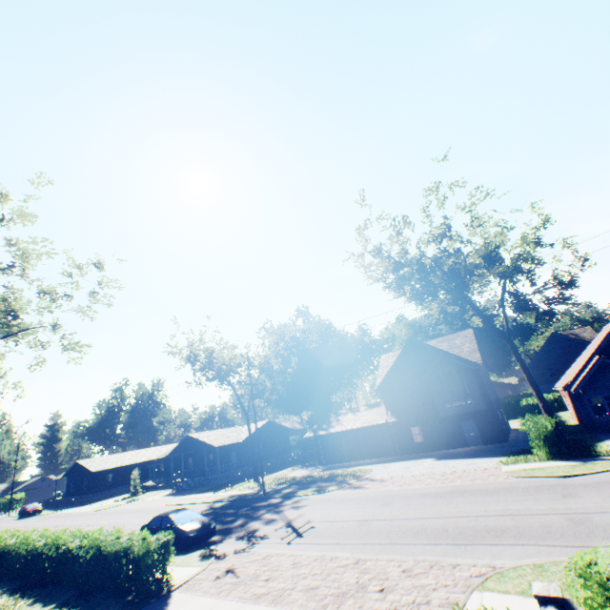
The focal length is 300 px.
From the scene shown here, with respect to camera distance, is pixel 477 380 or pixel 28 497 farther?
pixel 28 497

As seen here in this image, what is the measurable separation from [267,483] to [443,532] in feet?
77.5

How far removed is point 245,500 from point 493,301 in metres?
72.7

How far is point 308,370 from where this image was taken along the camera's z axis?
64625mm

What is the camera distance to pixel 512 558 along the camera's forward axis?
28.8 feet

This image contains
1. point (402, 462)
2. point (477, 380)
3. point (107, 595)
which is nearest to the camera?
point (107, 595)

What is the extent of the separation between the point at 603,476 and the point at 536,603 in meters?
11.1

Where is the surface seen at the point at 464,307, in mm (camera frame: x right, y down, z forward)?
(36641, 547, 70000)

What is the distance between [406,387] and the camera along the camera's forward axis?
32750 millimetres

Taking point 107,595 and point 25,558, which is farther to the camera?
point 25,558

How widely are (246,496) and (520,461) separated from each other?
20982 mm

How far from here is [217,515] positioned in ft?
71.5

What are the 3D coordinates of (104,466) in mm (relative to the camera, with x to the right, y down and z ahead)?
(-34864, 28073, 53000)

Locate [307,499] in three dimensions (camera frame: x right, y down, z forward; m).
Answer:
(0.16, 13.28, 20.78)

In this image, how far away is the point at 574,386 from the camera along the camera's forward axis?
24031 mm

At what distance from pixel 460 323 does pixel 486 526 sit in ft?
183

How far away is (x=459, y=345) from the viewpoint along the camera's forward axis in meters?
33.2

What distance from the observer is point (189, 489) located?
1548 inches

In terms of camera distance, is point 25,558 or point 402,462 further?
point 402,462

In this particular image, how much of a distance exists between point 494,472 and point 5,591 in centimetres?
2632

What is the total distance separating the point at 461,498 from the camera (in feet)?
48.5

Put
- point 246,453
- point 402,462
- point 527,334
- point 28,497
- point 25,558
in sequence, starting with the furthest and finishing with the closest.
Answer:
point 28,497 > point 527,334 > point 246,453 > point 402,462 > point 25,558

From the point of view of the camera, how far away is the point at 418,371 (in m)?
32.3
